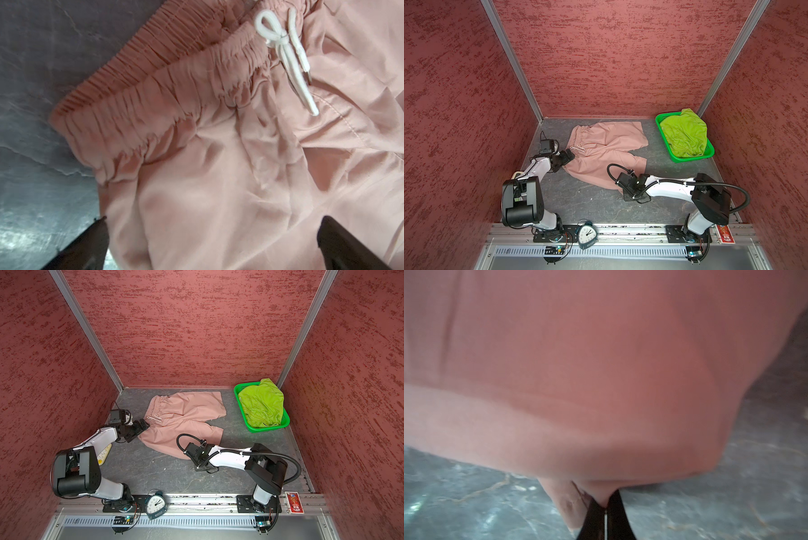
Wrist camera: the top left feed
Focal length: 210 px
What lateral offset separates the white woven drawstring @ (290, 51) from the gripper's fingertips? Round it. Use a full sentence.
Centering the tool tip on the white woven drawstring @ (290, 51) calls for a sideways translation of 6cm to the right.
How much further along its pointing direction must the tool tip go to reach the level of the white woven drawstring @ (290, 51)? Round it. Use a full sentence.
Along the tool axis, the white woven drawstring @ (290, 51) sits beyond the tool tip by 9cm.
